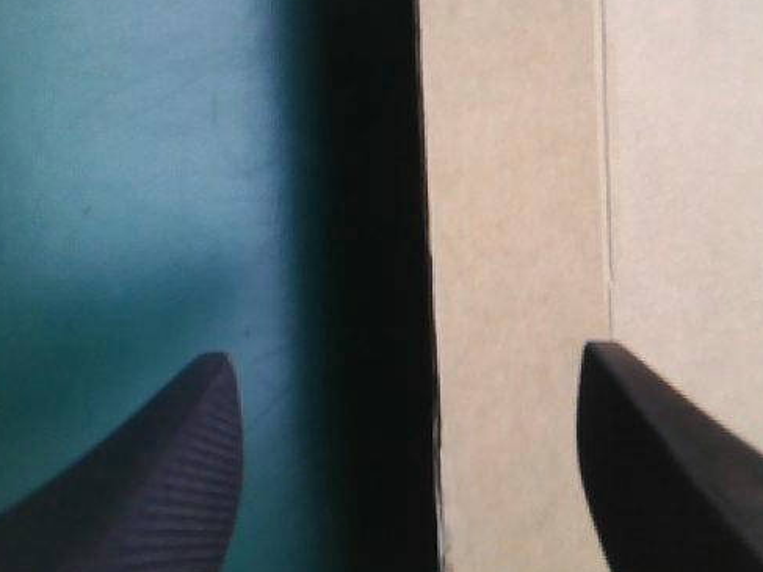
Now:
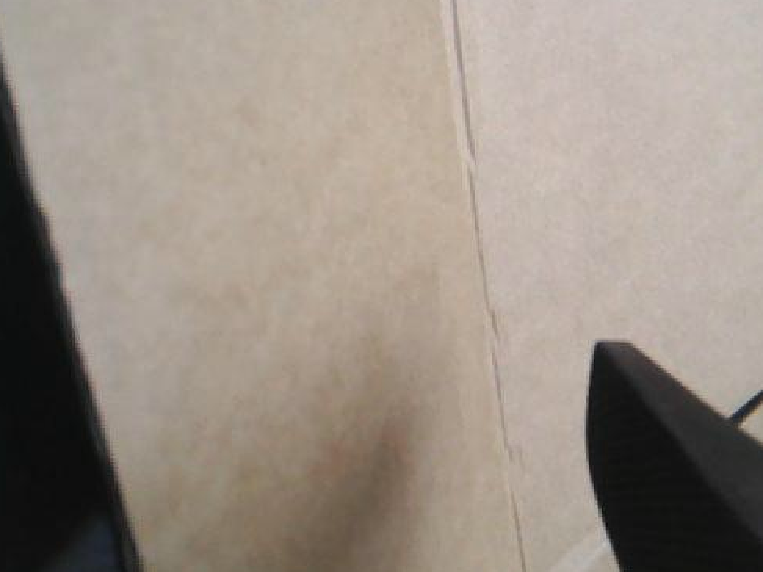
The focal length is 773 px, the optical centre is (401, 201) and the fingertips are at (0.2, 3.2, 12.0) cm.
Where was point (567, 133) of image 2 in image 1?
[681, 274]
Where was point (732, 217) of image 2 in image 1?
out of view
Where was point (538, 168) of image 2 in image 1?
[657, 294]
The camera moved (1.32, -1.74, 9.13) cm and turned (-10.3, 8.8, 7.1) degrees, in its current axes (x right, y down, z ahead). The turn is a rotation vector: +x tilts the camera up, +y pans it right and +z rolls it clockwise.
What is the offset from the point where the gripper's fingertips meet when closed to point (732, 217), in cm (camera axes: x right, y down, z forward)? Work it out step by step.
Same point in image 1: out of view, so can't triangulate
Depth by eye ≈ 24.2 cm
Right of the camera = (x − centre x) × depth / focal length = (732 − 401) × 24.2 / 773 = 10.4 cm
Down from the camera = (y − centre y) × depth / focal length = (217 − 201) × 24.2 / 773 = 0.5 cm
From the fingertips = (right, down, depth) − fingertips = (10.4, 0.5, 24.2) − (0.2, 3.2, 12.0) = (10.2, -2.7, 12.2) cm
Between the fingers? no
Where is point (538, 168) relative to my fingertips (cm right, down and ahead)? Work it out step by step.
Same point in image 1: (657, 294)
Lens distortion: small
Without the rotation = (657, 294) rotated by (10.3, -8.8, -7.1) degrees = (531, 130)
Parallax in y = 130 − 168 = -38 px
Pixels from centre = 130 − 201 = -71 px
Depth = (focal length × move down − pixels from centre × move ahead) / parallax = (773 × (-1.74) − (-71) × 9.13) / (-38) = (-1345.02 − (-648.23)) / (-38) = -696.79 / (-38) = 18.3 cm
Right of the camera = (x − centre x) × depth / focal length = (538 − 401) × 18.3 / 773 = 3.2 cm
Down from the camera = (y − centre y) × depth / focal length = (168 − 201) × 18.3 / 773 = -0.8 cm
From the fingertips = (right, down, depth) − fingertips = (3.2, -0.8, 18.3) − (0.2, 3.2, 12.0) = (3.0, -4.0, 6.3) cm
Between the fingers? no
